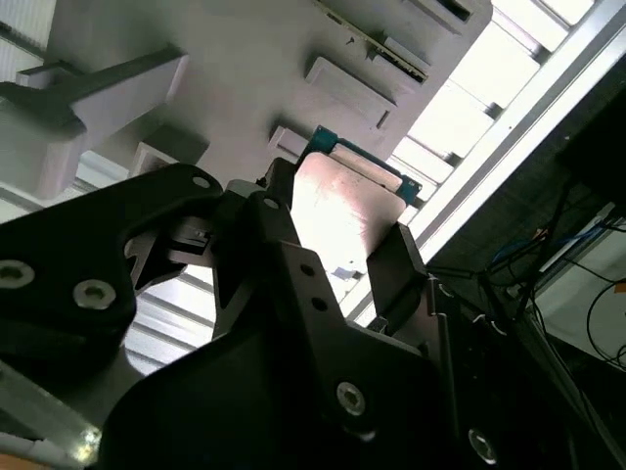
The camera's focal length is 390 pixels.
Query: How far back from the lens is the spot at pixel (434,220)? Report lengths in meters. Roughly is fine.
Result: As far as I can tell, the spot at pixel (434,220) is 0.30 m from the camera.
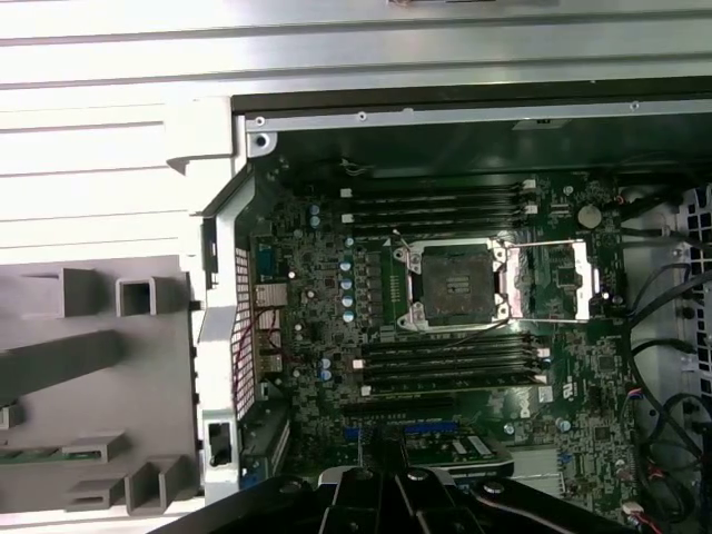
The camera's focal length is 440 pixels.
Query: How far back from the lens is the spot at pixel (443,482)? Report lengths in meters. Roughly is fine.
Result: As far as I can tell, the spot at pixel (443,482) is 0.11 m from the camera.
